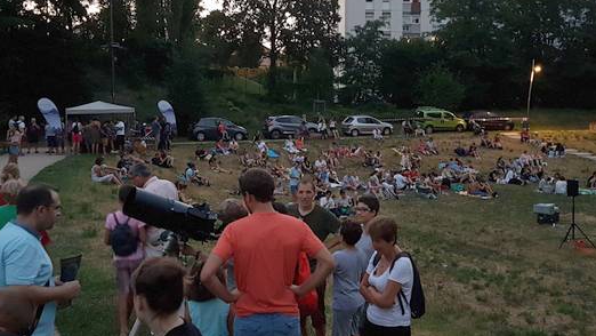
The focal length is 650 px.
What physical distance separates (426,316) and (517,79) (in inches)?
1705

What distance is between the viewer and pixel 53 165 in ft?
67.1

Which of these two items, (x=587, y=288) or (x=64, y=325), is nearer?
(x=64, y=325)

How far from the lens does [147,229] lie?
231 inches

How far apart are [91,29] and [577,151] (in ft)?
96.4

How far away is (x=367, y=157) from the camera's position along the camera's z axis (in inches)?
1114

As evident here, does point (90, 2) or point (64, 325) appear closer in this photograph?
point (64, 325)

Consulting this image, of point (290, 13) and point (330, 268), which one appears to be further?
point (290, 13)

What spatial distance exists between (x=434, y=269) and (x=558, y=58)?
44080 millimetres

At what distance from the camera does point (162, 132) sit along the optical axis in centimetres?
2653

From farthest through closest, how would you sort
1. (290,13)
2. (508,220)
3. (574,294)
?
(290,13) > (508,220) > (574,294)

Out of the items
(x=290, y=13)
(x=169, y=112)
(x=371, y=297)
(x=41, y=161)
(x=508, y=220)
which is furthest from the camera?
(x=290, y=13)

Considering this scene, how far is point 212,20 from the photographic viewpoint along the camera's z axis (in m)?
49.0

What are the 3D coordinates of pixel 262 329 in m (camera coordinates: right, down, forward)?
(-0.20, 0.92, 3.72)

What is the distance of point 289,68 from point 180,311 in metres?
48.5

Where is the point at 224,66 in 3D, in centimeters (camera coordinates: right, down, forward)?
(-552, -758, 4904)

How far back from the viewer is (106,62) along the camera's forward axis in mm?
42623

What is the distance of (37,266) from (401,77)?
4700 centimetres

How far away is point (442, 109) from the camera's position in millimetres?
44541

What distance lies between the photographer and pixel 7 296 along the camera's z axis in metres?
2.79

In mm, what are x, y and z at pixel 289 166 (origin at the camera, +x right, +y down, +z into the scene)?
(-355, -72, 27181)

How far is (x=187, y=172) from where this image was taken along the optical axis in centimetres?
2206

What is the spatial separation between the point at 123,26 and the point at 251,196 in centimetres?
4146
